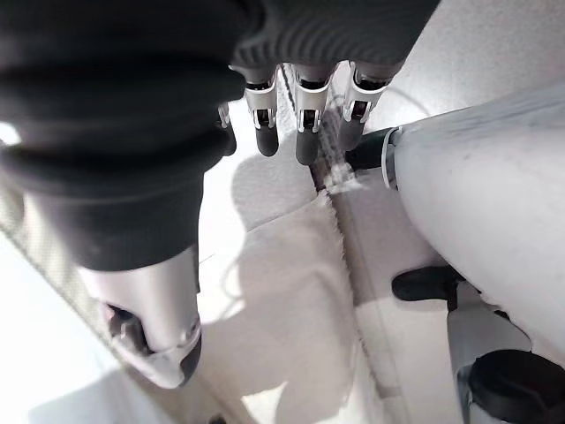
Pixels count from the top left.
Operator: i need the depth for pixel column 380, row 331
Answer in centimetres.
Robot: ~71.8 centimetres
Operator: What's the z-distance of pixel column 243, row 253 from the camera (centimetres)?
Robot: ~39.9 centimetres
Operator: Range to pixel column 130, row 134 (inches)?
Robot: ~2.4 inches
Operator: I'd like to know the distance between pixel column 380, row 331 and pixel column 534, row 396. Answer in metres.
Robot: ~0.480 metres
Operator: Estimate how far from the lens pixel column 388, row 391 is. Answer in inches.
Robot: ~30.0 inches
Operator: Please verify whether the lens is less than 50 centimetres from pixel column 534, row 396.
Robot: yes
